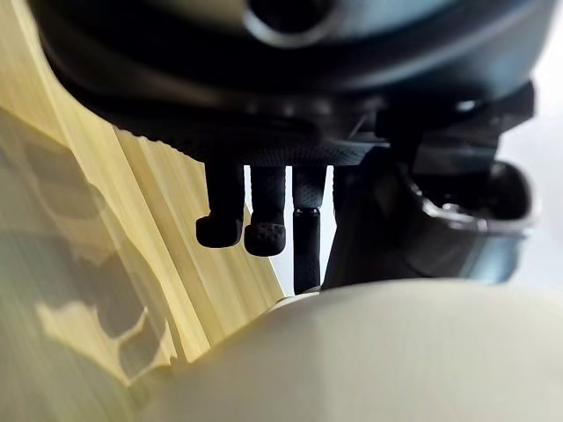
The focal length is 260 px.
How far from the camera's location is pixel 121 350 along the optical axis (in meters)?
0.11

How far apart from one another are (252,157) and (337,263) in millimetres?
37

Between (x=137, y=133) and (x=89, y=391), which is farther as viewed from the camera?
(x=89, y=391)

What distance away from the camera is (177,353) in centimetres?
15.1

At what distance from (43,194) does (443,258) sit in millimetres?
144

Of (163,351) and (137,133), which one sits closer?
(137,133)

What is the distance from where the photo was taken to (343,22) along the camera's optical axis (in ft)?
0.13

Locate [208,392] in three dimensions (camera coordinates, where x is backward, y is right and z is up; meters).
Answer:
(-0.064, -0.021, -0.041)

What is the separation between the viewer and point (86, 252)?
0.390ft

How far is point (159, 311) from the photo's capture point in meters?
0.15

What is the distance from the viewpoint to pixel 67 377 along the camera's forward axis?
0.09 meters

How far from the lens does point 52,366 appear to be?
8.3cm

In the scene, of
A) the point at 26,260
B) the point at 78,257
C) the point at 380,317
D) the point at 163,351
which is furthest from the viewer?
the point at 163,351

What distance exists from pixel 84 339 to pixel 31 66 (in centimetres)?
13.2

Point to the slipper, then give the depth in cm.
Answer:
(395, 352), 4.7 cm

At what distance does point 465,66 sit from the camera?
1.68 inches

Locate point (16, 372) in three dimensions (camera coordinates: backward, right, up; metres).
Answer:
(-0.072, -0.078, -0.042)

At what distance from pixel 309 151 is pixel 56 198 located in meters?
0.12
